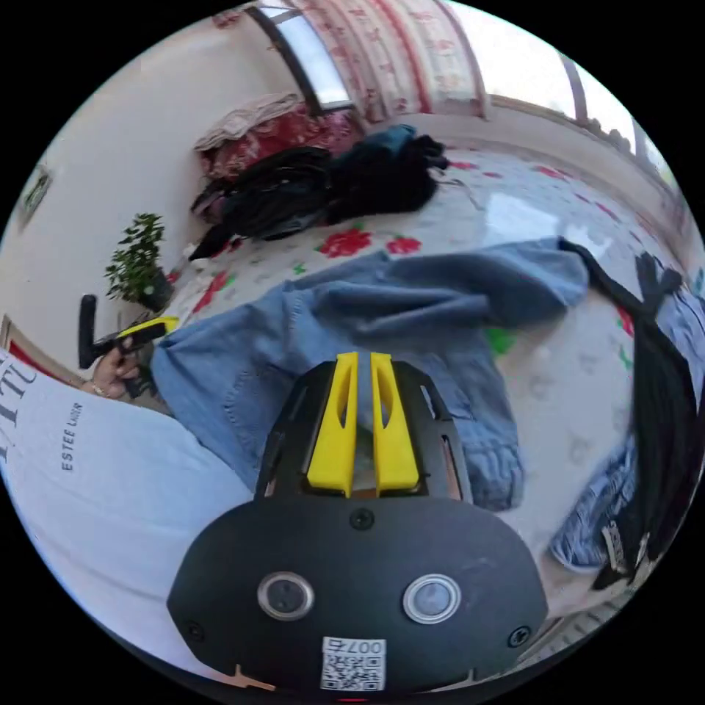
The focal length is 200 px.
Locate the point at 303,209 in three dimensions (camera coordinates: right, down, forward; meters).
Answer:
(-0.181, -0.553, 0.636)

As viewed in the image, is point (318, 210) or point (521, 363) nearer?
point (521, 363)

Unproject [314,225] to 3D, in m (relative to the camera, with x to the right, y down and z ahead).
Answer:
(-0.145, -0.511, 0.686)

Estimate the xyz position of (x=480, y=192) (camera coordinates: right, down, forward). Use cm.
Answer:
(48.3, -62.3, 53.0)

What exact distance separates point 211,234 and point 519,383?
1.567 m

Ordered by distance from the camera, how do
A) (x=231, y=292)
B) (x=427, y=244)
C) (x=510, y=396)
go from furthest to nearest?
(x=231, y=292), (x=427, y=244), (x=510, y=396)

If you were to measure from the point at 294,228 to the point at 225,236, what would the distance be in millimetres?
606

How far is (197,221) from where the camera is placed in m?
1.070

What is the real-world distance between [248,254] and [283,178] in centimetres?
35.4

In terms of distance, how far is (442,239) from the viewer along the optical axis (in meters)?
0.455

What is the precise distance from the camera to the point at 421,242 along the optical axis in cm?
46.8

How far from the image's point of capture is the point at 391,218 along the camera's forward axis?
565mm

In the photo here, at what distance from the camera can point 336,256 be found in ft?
1.764

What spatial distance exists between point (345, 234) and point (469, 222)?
38.2 centimetres

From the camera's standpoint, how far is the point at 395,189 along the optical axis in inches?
19.66

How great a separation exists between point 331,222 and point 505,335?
2.187 feet

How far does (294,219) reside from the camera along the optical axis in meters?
0.660

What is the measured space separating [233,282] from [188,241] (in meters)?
1.054

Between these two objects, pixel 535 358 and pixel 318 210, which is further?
pixel 318 210

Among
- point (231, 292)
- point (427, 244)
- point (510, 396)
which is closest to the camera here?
point (510, 396)

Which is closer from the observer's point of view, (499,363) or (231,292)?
(499,363)

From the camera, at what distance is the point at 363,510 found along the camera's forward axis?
0.046m

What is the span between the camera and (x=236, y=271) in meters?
0.710
